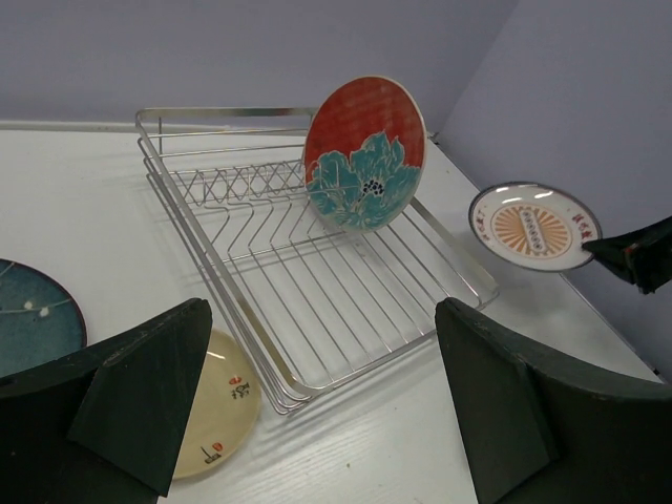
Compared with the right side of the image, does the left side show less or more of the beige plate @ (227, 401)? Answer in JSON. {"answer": "more"}
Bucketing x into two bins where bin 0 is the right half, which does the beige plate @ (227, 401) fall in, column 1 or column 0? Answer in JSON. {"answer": "column 1"}
